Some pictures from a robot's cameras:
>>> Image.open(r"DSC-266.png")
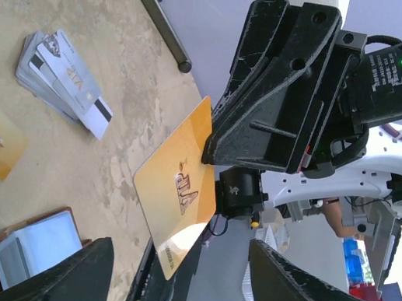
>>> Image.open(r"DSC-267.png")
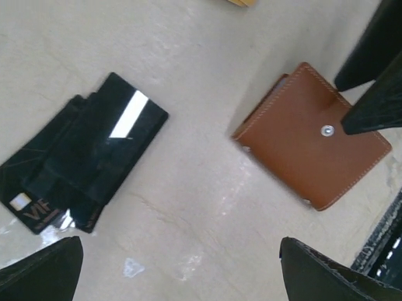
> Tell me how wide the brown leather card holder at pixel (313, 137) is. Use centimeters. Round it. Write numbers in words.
Ten centimetres
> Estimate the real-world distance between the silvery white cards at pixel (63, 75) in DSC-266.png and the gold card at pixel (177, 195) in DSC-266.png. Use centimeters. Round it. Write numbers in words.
Thirty centimetres
